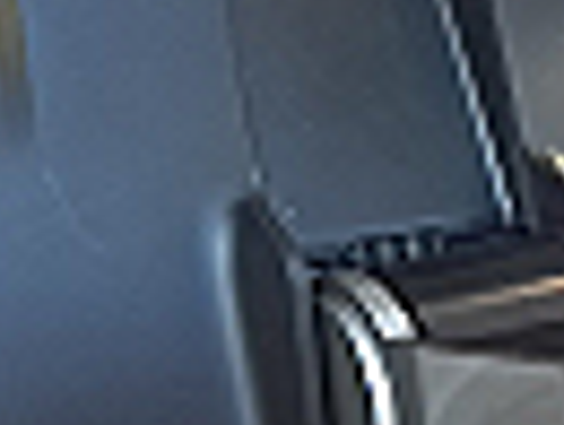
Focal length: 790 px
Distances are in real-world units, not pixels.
**Question:** Between the spot at (195,203) and the spot at (99,160), how far is it?
**Answer:** about 59 millimetres

**Question:** which one is more distant the spot at (559,229) or the spot at (247,403)
**Answer:** the spot at (559,229)

**Question:** What distance is the spot at (334,325) from the camera at?
**Answer:** about 395 millimetres

**Question:** I want to know how far the spot at (342,342) is from the camera.
**Answer:** about 392 millimetres

**Question:** what is distance of the spot at (195,203) to the camera
**Answer:** about 445 millimetres

**Question:** How far is the spot at (334,325) to the spot at (316,411)?
**Answer:** about 49 millimetres

**Question:** What's the distance to the spot at (316,411) from the camera position?
**Answer:** about 409 millimetres

**Question:** What is the depth value of the spot at (99,160)?
**Answer:** about 435 millimetres

